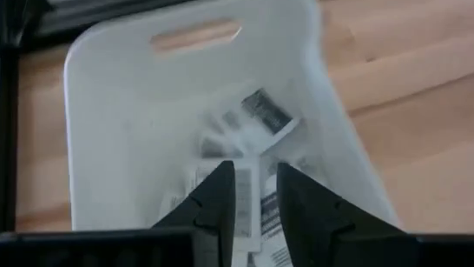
remaining fingertip advance to the white tray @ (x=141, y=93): 9cm.
TCP line-up move for the white printed paper packet @ (x=272, y=258): 1cm right and 8cm down.
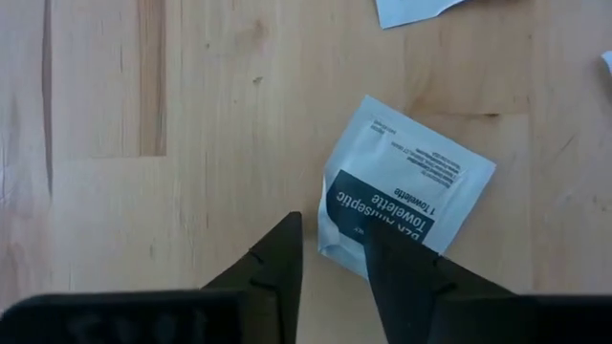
TCP line-up move for the white packet @ (x=404, y=177): 2cm right and 2cm up.
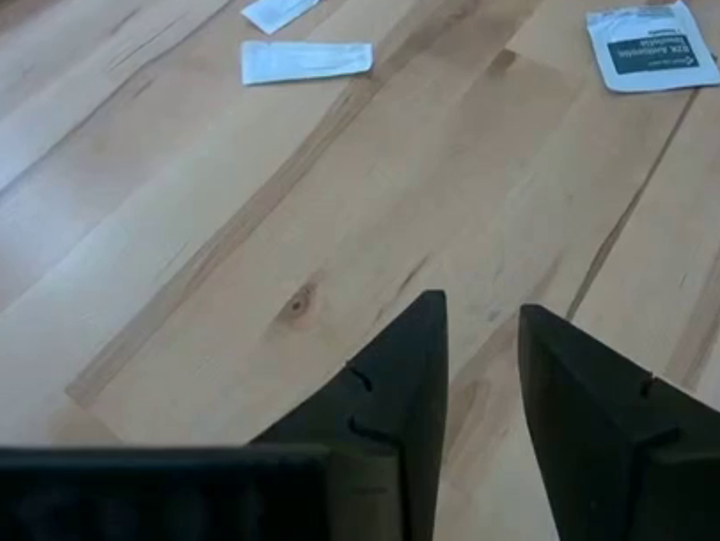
TCP line-up move for the white packet @ (x=651, y=50): 9cm right and 4cm up.
